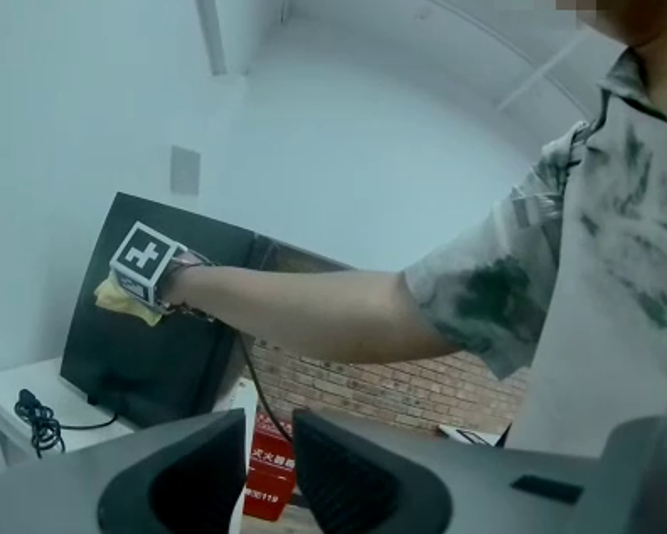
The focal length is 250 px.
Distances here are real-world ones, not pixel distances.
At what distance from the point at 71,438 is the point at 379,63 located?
2.317 metres

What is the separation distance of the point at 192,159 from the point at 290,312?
107.2 cm

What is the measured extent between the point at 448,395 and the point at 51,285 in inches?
80.19

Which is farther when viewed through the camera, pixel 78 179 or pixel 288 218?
pixel 288 218

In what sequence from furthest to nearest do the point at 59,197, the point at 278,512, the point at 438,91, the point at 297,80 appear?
the point at 438,91, the point at 297,80, the point at 278,512, the point at 59,197

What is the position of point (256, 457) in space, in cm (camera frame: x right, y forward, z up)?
(-32.7, 100.6, -92.7)

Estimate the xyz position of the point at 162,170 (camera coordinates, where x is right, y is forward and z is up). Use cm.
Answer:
(-74.3, 94.1, 45.3)

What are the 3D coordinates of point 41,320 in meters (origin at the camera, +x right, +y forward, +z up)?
(-0.810, 0.412, -0.146)

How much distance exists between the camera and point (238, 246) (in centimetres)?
45.8

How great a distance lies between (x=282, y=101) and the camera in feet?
4.401

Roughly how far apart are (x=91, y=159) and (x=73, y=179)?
0.092 meters

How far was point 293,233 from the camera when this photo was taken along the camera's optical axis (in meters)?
1.247

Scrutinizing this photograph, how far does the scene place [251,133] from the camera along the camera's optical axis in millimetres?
1268

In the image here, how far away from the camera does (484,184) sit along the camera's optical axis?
1.616 m

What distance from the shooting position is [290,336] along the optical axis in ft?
0.869

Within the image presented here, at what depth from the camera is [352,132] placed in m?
1.414

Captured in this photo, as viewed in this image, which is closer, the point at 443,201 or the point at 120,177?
the point at 120,177

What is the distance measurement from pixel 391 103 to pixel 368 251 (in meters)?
1.001

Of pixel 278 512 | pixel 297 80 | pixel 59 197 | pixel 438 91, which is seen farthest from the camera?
pixel 438 91

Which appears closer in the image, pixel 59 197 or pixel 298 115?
pixel 59 197

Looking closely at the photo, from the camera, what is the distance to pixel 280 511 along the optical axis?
98.7 cm

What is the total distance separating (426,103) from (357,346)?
1894mm

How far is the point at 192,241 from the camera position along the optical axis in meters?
0.445
